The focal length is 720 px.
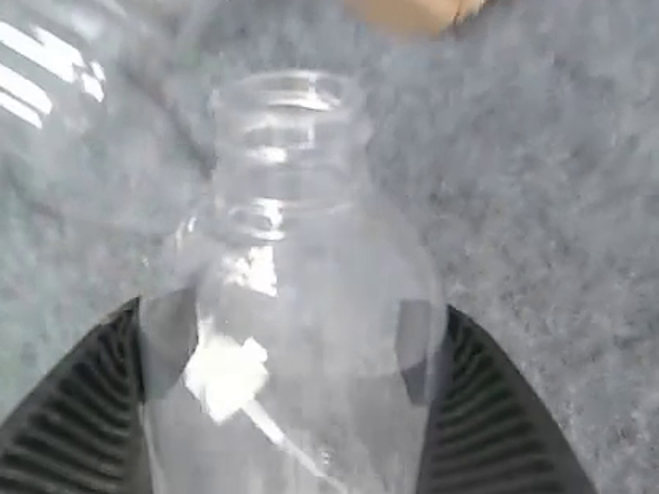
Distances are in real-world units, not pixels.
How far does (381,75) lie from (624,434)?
0.480ft

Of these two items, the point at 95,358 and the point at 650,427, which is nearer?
the point at 95,358

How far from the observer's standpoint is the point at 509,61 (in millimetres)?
234

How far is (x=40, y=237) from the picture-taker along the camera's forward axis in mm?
222

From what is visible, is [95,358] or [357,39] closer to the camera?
[95,358]

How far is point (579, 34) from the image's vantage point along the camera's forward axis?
233 millimetres

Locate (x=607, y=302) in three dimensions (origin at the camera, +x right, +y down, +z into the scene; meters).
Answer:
(0.093, 0.019, 0.246)

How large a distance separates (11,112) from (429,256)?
0.456 ft

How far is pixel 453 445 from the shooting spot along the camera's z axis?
10.1 cm

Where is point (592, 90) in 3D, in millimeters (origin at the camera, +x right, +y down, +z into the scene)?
(86, -52, 236)

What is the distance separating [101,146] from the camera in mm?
223

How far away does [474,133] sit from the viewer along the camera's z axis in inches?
9.34

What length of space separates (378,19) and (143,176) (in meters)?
0.09

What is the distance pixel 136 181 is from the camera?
0.23 m

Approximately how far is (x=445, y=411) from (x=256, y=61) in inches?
5.92

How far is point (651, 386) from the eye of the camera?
0.823ft

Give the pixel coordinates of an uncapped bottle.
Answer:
(288,227)
